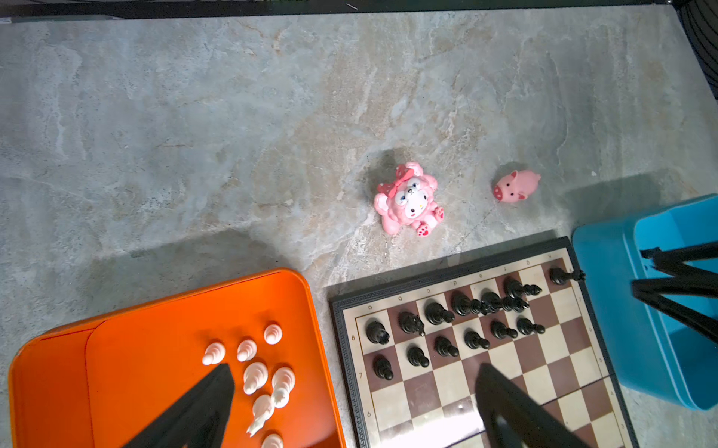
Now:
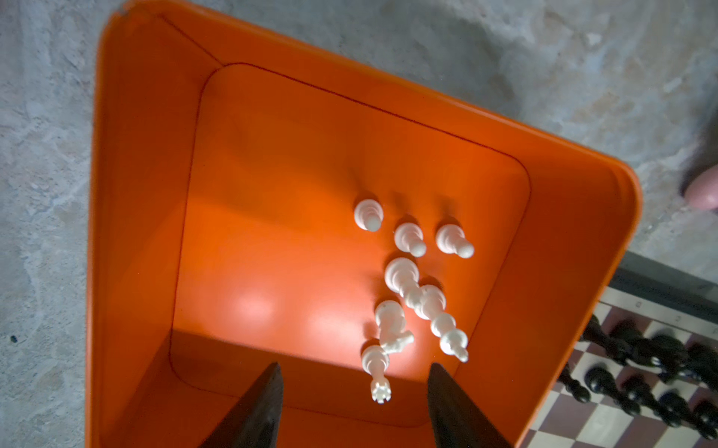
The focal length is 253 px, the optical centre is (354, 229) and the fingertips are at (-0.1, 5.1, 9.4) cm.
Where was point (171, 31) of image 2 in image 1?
[50, 340]
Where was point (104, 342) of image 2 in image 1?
out of view
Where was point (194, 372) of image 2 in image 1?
out of view
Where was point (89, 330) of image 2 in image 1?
out of view
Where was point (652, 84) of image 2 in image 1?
[331, 200]
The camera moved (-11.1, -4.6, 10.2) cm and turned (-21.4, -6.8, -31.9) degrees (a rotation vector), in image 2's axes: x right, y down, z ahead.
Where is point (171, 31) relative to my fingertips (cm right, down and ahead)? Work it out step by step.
In image 1: (50, 340)
Lens distortion: small, but non-square pixels can throw off triangulation
Depth by eye: about 8.3 cm
Right of the camera: about -6.0 cm
Down from the camera: about -6.2 cm
From the fingertips = (right, down, depth) - fingertips = (-6.0, -6.2, 8.3) - (-0.1, 5.1, 9.4) = (-5.9, -11.3, -1.1) cm
Between the fingers? no
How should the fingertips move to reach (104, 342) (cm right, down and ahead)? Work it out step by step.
In image 1: out of view, so can't triangulate
Depth by eye: about 9.6 cm
Right of the camera: about -9.5 cm
Down from the camera: about 4.0 cm
From the fingertips = (right, down, depth) - fingertips = (-9.5, 4.0, 9.6) - (-0.1, 5.1, 9.4) = (-9.4, -1.1, 0.2) cm
Between the fingers? no
